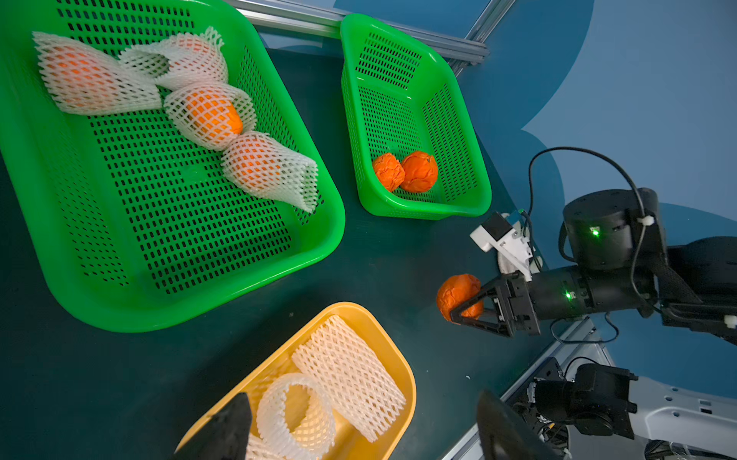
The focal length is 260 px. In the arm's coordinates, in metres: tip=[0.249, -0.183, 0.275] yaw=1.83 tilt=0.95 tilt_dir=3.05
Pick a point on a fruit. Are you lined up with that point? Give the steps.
Fruit: pixel (420, 166)
Going straight down, the gripper lands at: (273, 372)
Error right in the image ≈ 0.204 m
Error up in the image ≈ 0.308 m
Image right, in the arm's axes = (cos(yaw), sin(yaw)) = (cos(1.83), sin(1.83)) = (-0.256, 0.967)
Image up, in the arm's axes = (-sin(yaw), cos(yaw)) = (-0.967, -0.256)
Move = error right * image right + error up * image up = 0.204 * (-0.256, 0.967) + 0.308 * (-0.967, -0.256) = (-0.350, 0.118) m
Goal = tip + move = (0.249, -0.183) + (-0.350, 0.118) = (-0.101, -0.065) m
Length of the move = sqrt((-0.350)^2 + 0.118^2) = 0.369 m
Lined up (within 0.02 m)? 0.369 >= 0.02, so no
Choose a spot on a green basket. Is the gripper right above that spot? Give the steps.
Green basket: pixel (154, 242)
Going straight down, the gripper lands at: (273, 372)
Error right in the image ≈ -0.151 m
Error up in the image ≈ 0.134 m
Image right, in the arm's axes = (cos(yaw), sin(yaw)) = (cos(1.83), sin(1.83)) = (-0.256, 0.967)
Image up, in the arm's axes = (-sin(yaw), cos(yaw)) = (-0.967, -0.256)
Move = error right * image right + error up * image up = -0.151 * (-0.256, 0.967) + 0.134 * (-0.967, -0.256) = (-0.091, -0.180) m
Goal = tip + move = (0.249, -0.183) + (-0.091, -0.180) = (0.158, -0.363) m
Length of the move = sqrt((-0.091)^2 + (-0.180)^2) = 0.202 m
Lined up (within 0.02 m)? 0.202 >= 0.02, so no
